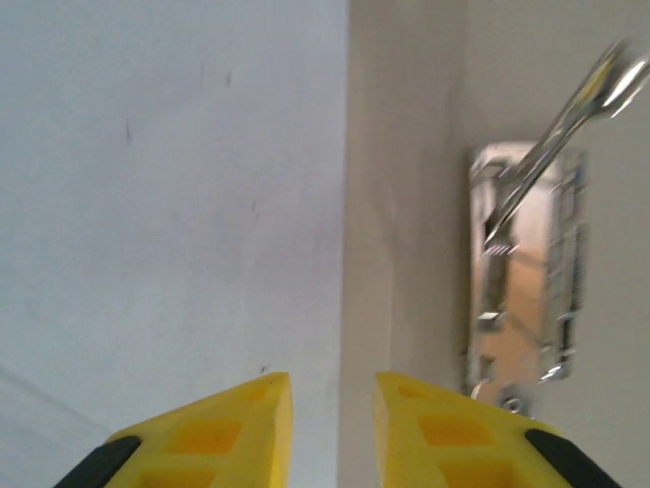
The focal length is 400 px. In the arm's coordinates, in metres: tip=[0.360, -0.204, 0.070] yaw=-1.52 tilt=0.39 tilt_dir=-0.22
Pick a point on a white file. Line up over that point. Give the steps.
White file: at (152, 153)
Where the gripper would land: (316, 330)
Gap right in the image ≈ -0.054 m
Gap up in the image ≈ 0.063 m
Image right, in the arm's axes = (cos(yaw), sin(yaw)) = (cos(-1.52), sin(-1.52)) = (0.051, -0.999)
Image up, in the arm's axes = (-sin(yaw), cos(yaw)) = (0.999, 0.051)
Move = gap right · image right + gap up · image up = -0.054 · (0.051, -0.999) + 0.063 · (0.999, 0.051) = (0.060, 0.057) m
Goal = tip + move = (0.360, -0.204) + (0.060, 0.057) = (0.420, -0.147) m
Distance to move = √(0.060² + 0.057²) = 0.083 m
Lined up to begin with (within 0.02 m)? 0.083 ≥ 0.02, so no
